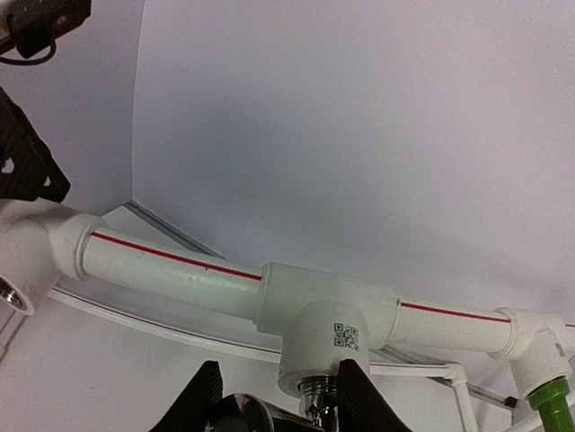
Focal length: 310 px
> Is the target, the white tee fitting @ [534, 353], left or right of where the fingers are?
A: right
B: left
A
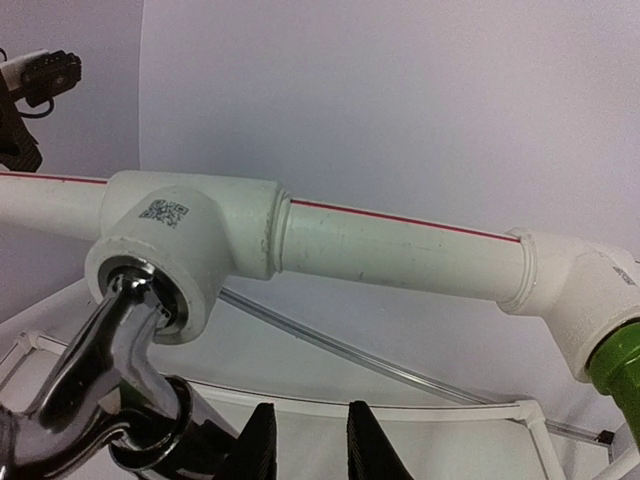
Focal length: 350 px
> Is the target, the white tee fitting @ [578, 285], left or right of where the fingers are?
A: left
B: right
B
